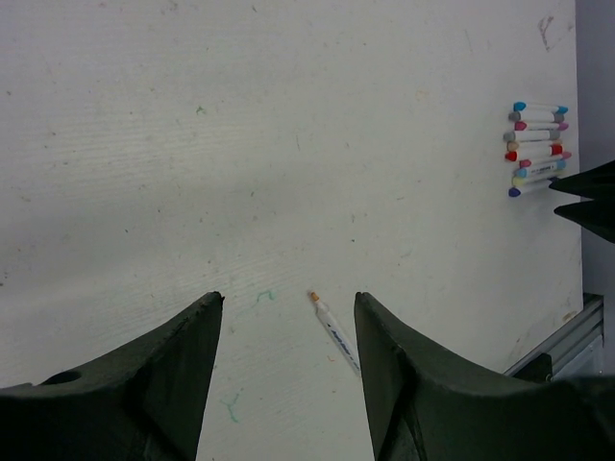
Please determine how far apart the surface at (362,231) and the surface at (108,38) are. 24.3 centimetres.
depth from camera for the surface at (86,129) 22.5 centimetres.
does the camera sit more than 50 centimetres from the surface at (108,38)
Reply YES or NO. NO.
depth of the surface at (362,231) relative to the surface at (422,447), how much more 28.6 centimetres.
